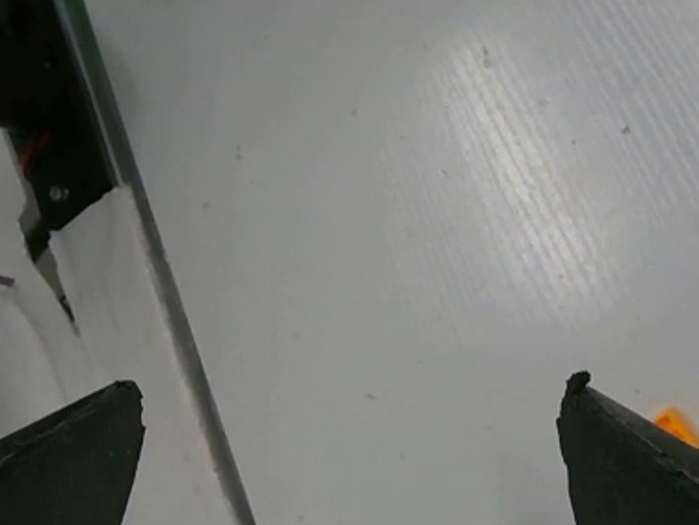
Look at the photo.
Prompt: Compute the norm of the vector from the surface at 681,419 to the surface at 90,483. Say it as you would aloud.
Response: Twenty-four centimetres.

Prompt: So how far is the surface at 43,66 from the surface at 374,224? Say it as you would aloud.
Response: Twenty-eight centimetres.

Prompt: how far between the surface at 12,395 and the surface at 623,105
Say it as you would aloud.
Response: Fifty-one centimetres.

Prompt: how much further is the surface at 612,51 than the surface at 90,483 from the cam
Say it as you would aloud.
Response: Nineteen centimetres.

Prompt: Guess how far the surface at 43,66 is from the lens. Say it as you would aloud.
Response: Fifty-one centimetres.

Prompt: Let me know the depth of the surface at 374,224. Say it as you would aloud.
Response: Thirty-eight centimetres.

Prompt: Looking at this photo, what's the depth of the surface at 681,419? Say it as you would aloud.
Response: Twenty-nine centimetres.

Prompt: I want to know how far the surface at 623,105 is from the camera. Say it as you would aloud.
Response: Thirty-one centimetres.

